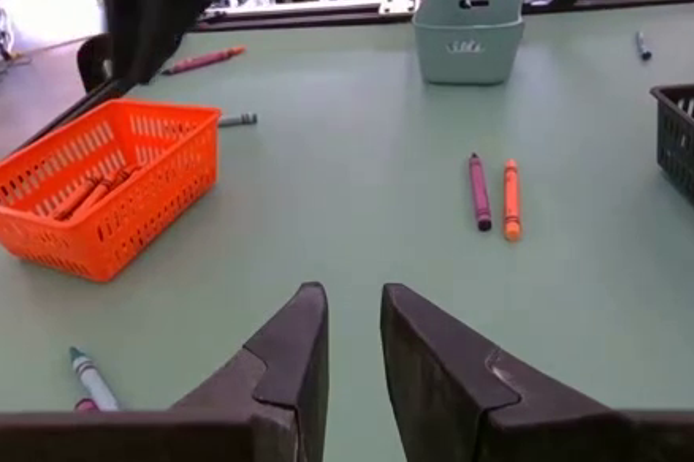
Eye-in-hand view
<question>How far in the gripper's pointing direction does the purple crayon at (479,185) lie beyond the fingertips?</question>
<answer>26.2 cm</answer>
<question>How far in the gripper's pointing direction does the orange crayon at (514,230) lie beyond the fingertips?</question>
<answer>21.1 cm</answer>
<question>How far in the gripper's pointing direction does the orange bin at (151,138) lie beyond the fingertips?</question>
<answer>34.0 cm</answer>
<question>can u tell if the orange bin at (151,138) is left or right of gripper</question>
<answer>left</answer>
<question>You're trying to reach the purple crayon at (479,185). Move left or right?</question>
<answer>right</answer>
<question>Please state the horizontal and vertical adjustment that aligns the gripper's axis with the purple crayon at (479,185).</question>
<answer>right: 11.4 cm, then down: 4.9 cm</answer>
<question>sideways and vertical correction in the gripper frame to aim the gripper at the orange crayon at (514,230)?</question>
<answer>right: 12.3 cm, then down: 6.3 cm</answer>
